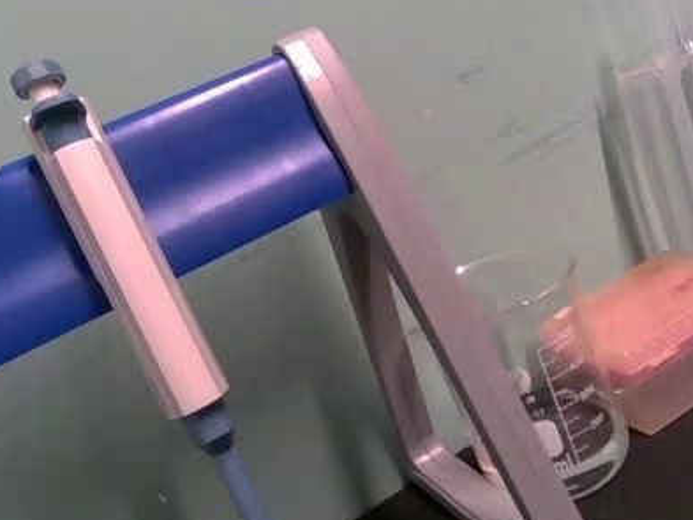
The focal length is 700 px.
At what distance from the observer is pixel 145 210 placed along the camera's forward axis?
10.35 inches

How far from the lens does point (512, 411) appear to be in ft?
0.99

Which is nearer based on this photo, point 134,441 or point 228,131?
point 228,131

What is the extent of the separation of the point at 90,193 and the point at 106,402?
21.1cm

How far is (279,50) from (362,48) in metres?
0.15

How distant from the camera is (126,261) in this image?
0.24 meters

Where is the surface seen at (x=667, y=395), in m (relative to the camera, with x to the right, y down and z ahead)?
(0.187, 0.079, 0.402)

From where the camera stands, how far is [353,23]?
1.372ft

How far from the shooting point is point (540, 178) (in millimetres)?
485

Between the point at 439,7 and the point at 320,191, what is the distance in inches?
8.47

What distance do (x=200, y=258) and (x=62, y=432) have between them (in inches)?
8.05

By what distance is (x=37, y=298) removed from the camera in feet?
0.84

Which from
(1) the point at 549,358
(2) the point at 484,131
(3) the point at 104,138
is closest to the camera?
(3) the point at 104,138

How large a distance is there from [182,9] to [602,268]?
0.35 metres

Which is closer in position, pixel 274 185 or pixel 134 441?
pixel 274 185

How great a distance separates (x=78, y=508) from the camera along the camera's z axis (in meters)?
0.42

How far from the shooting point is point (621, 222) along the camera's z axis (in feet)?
1.70

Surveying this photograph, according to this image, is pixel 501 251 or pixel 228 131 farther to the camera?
pixel 501 251

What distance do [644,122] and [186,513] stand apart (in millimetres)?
413

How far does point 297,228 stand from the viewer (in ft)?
1.40

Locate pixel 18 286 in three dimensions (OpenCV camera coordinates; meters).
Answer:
(-0.119, 0.009, 0.254)

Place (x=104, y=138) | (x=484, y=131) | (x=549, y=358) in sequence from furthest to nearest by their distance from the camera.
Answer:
(x=484, y=131)
(x=549, y=358)
(x=104, y=138)

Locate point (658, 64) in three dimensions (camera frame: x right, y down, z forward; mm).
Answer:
(220, -138, 478)
